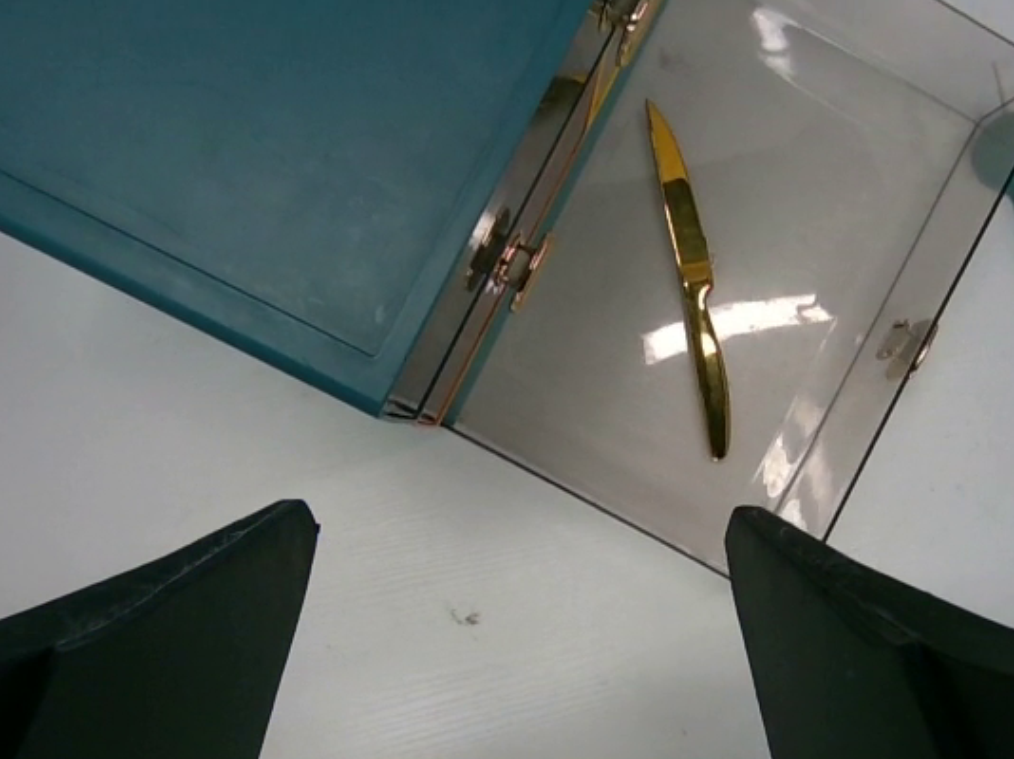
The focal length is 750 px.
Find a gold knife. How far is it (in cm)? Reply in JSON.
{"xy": [688, 234], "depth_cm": 43.7}
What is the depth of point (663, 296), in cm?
44.4
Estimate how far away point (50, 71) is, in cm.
20.1
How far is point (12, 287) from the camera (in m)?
0.432
